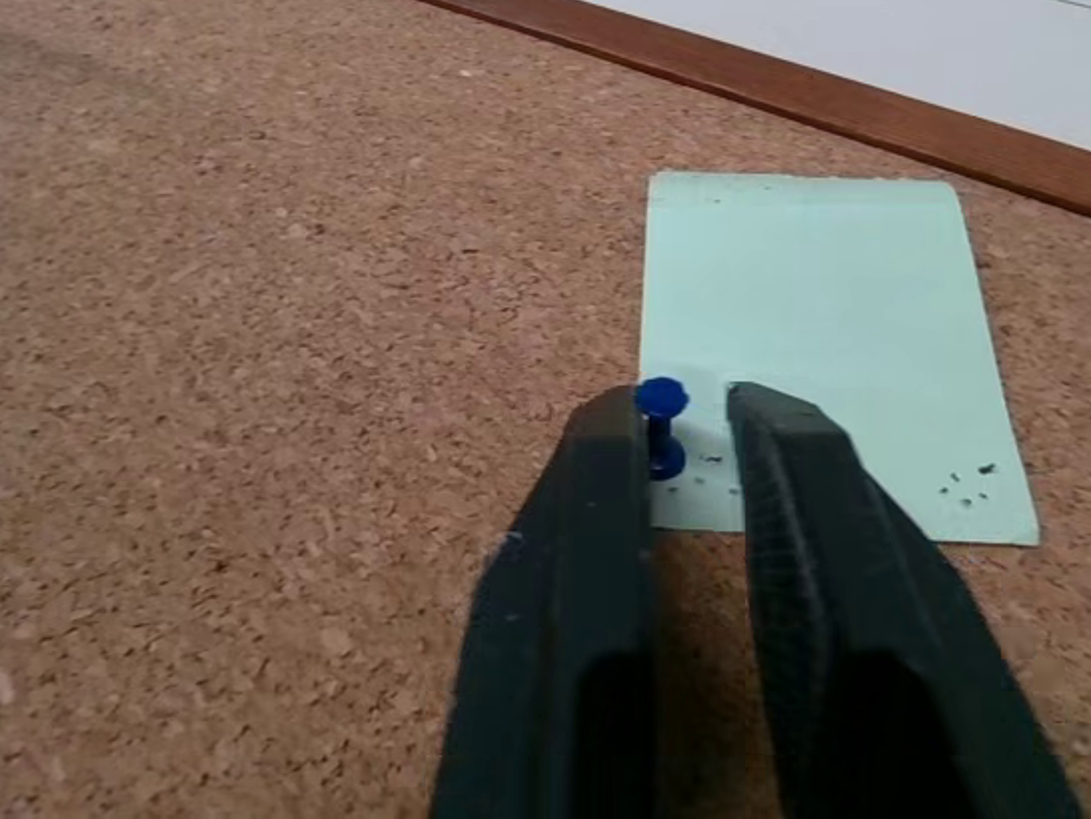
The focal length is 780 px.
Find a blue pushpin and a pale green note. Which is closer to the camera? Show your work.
Blue pushpin: pixel (658, 406), depth ≈ 9.3 cm
Pale green note: pixel (838, 342), depth ≈ 11.6 cm
Comparison: 9.3 < 11.6
Closer: blue pushpin
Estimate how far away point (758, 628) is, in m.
0.084
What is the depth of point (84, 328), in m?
0.119
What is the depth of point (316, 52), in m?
0.177
